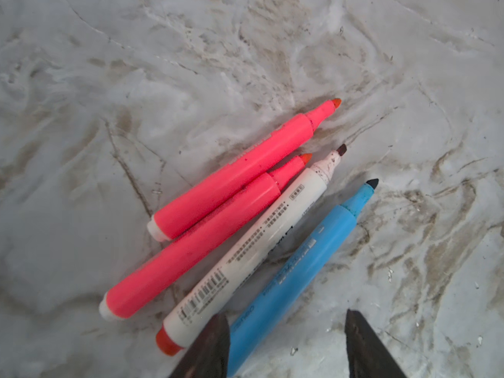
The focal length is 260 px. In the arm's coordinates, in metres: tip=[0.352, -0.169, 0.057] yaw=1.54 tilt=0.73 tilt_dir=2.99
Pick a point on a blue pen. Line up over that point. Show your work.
Blue pen: pixel (308, 254)
Spot straight below the gripper: (284, 308)
Error right in the picture ≈ 0.012 m
Error up in the picture ≈ 0.023 m
Picture right, in the arm's axes = (cos(yaw), sin(yaw)) = (cos(1.54), sin(1.54)) = (0.031, 1.000)
Picture up, in the arm's axes = (-sin(yaw), cos(yaw)) = (-1.000, 0.031)
Move = error right * picture right + error up * picture up = 0.012 * (0.031, 1.000) + 0.023 * (-1.000, 0.031) = (-0.023, 0.013) m
Goal = tip + move = (0.352, -0.169) + (-0.023, 0.013) = (0.329, -0.156) m
Distance to move = sqrt((-0.023)^2 + 0.013^2) = 0.026 m
Lined up before moving (within 0.02 m)? 0.026 >= 0.02, so no
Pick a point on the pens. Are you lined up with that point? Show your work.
Pens: pixel (204, 233)
Spot straight below the gripper: (284, 308)
Error right in the picture ≈ -0.039 m
Error up in the picture ≈ 0.033 m
Picture right, in the arm's axes = (cos(yaw), sin(yaw)) = (cos(1.54), sin(1.54)) = (0.031, 1.000)
Picture up, in the arm's axes = (-sin(yaw), cos(yaw)) = (-1.000, 0.031)
Move = error right * picture right + error up * picture up = -0.039 * (0.031, 1.000) + 0.033 * (-1.000, 0.031) = (-0.034, -0.038) m
Goal = tip + move = (0.352, -0.169) + (-0.034, -0.038) = (0.318, -0.207) m
Distance to move = sqrt((-0.034)^2 + (-0.038)^2) = 0.051 m
Lined up (within 0.02 m)? 0.051 >= 0.02, so no
